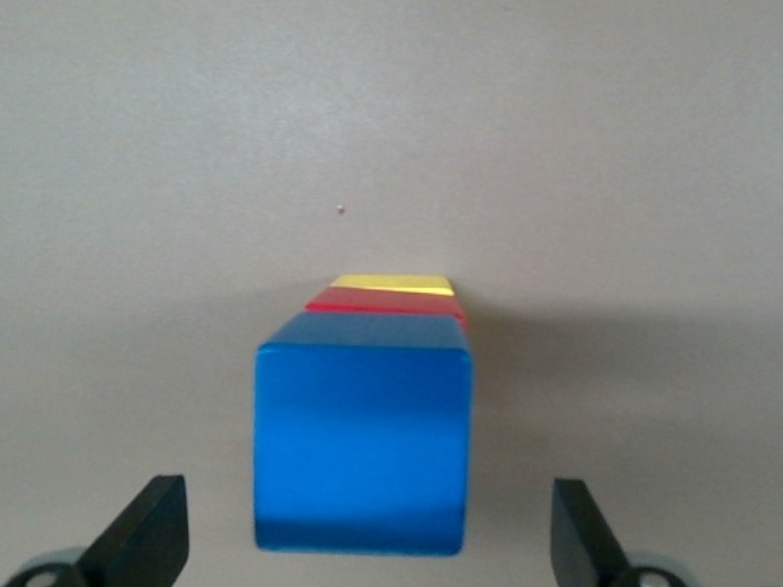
lateral/vertical alignment correction for the blue block at (362, 436) -> Left by 0 cm / up by 3 cm
